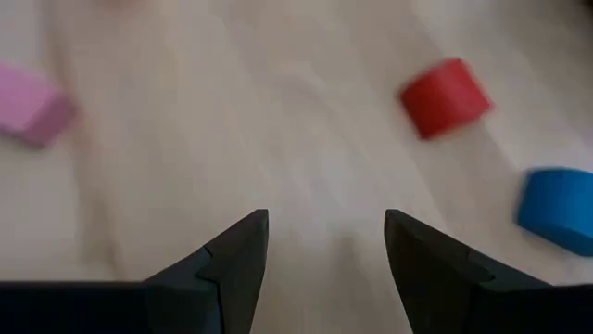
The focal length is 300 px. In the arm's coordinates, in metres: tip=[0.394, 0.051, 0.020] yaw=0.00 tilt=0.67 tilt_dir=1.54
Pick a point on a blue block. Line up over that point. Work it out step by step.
Blue block: at (556, 209)
Going straight down, the gripper lands at: (320, 227)
Error right in the picture ~ 0.104 m
Error up in the picture ~ 0.008 m
Picture right, in the arm's axes = (cos(yaw), sin(yaw)) = (cos(0.00), sin(0.00)) = (1.000, 0.000)
Picture up, in the arm's axes = (-sin(yaw), cos(yaw)) = (0.000, 1.000)
Move = error right * picture right + error up * picture up = 0.104 * (1.000, 0.000) + 0.008 * (0.000, 1.000) = (0.104, 0.008) m
Target = tip + move = (0.394, 0.051) + (0.104, 0.008) = (0.498, 0.059) m
Distance to move = sqrt(0.104**2 + 0.008**2) = 0.104 m
Lined up already (within 0.02 m)? 0.104 >= 0.02, so no
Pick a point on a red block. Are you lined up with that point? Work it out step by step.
Red block: at (445, 97)
Going straight down, the gripper lands at: (320, 227)
Error right in the picture ~ 0.058 m
Error up in the picture ~ 0.058 m
Picture right, in the arm's axes = (cos(yaw), sin(yaw)) = (cos(0.00), sin(0.00)) = (1.000, 0.000)
Picture up, in the arm's axes = (-sin(yaw), cos(yaw)) = (0.000, 1.000)
Move = error right * picture right + error up * picture up = 0.058 * (1.000, 0.000) + 0.058 * (0.000, 1.000) = (0.058, 0.058) m
Target = tip + move = (0.394, 0.051) + (0.058, 0.058) = (0.452, 0.109) m
Distance to move = sqrt(0.058**2 + 0.058**2) = 0.082 m
Lined up (within 0.02 m)? 0.082 >= 0.02, so no
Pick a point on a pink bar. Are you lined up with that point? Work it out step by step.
Pink bar: at (33, 102)
Going straight down, the gripper lands at: (320, 227)
Error right in the picture ~ -0.121 m
Error up in the picture ~ 0.048 m
Picture right, in the arm's axes = (cos(yaw), sin(yaw)) = (cos(0.00), sin(0.00)) = (1.000, 0.000)
Picture up, in the arm's axes = (-sin(yaw), cos(yaw)) = (0.000, 1.000)
Move = error right * picture right + error up * picture up = -0.121 * (1.000, 0.000) + 0.048 * (0.000, 1.000) = (-0.121, 0.048) m
Target = tip + move = (0.394, 0.051) + (-0.121, 0.048) = (0.273, 0.099) m
Distance to move = sqrt((-0.121)**2 + 0.048**2) = 0.130 m
Lined up (within 0.02 m)? 0.130 >= 0.02, so no
